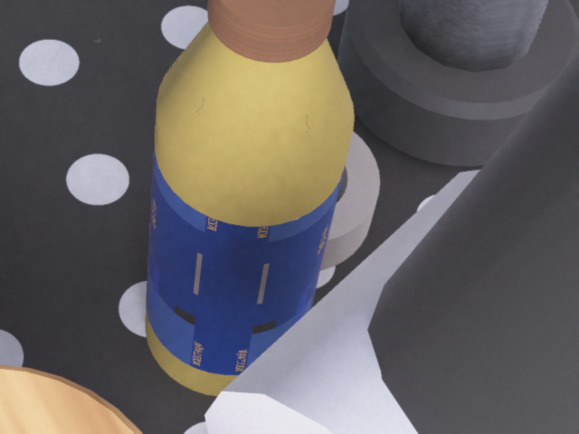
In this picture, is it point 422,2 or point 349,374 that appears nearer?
point 349,374

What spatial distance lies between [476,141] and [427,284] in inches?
10.20

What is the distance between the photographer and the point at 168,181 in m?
0.390

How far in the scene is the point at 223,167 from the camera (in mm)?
371

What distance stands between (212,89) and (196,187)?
3.0cm

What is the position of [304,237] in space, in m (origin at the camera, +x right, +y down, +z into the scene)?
(0.004, 0.005, 0.401)

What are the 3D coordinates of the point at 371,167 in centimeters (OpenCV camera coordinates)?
(2.8, -1.7, 50.1)

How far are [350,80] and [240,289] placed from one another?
0.137 meters

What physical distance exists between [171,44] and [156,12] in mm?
16

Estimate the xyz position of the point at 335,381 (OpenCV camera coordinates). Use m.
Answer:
(0.009, 0.031, 0.282)

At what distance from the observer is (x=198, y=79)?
1.198 ft

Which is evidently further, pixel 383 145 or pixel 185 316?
pixel 383 145

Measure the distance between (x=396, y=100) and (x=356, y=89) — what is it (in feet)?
0.070

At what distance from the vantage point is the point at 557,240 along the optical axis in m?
0.214

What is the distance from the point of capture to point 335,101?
14.70 inches

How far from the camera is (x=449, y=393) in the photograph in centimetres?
25.8

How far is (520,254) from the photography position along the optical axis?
0.733ft

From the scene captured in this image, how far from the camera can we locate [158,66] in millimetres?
540

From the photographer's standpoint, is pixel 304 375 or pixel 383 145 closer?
pixel 304 375

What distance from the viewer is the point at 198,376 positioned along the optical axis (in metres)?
0.460

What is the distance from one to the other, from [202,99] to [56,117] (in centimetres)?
16.8

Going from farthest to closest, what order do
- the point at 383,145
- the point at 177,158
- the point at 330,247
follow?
the point at 383,145 → the point at 330,247 → the point at 177,158

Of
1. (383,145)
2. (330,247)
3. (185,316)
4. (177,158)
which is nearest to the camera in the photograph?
(177,158)
